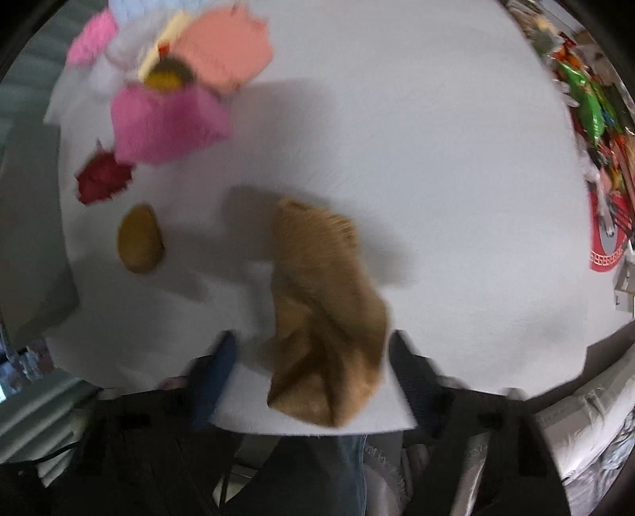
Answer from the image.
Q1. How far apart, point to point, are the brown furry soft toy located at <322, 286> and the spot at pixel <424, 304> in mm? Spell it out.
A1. seventy-four millimetres

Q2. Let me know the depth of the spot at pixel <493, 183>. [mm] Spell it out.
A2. one hundred twenty-eight millimetres

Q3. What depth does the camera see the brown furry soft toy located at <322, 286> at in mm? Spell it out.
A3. one hundred twenty millimetres

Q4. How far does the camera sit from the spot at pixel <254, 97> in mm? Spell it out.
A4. one hundred forty-one millimetres

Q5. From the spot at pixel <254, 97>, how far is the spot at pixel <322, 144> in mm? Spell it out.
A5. sixty-five millimetres

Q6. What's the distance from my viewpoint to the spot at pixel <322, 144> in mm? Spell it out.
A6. one hundred forty-one millimetres

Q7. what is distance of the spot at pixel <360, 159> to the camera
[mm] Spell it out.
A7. one hundred thirty-nine millimetres

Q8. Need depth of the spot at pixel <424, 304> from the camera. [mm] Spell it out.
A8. one hundred forty-six millimetres

